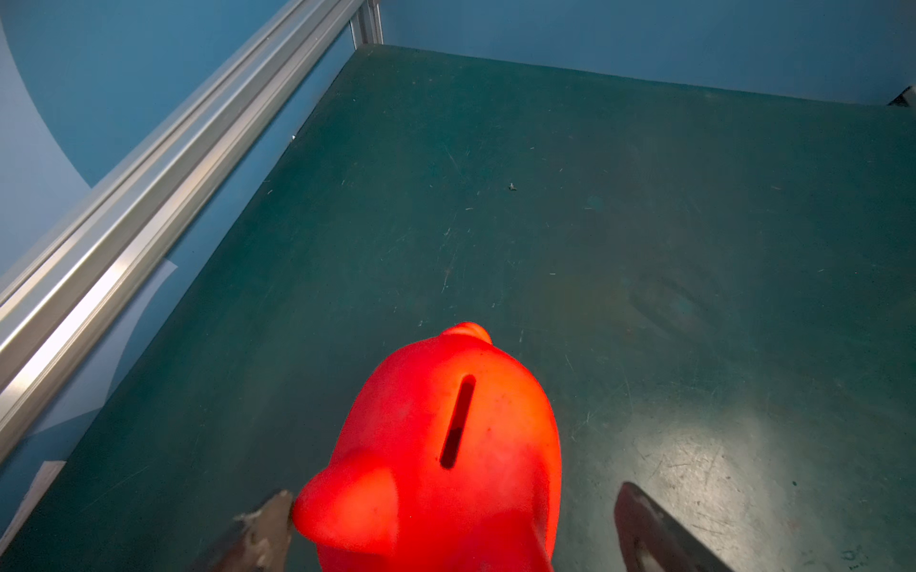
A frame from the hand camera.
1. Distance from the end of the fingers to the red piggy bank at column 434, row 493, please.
about 0.012 m
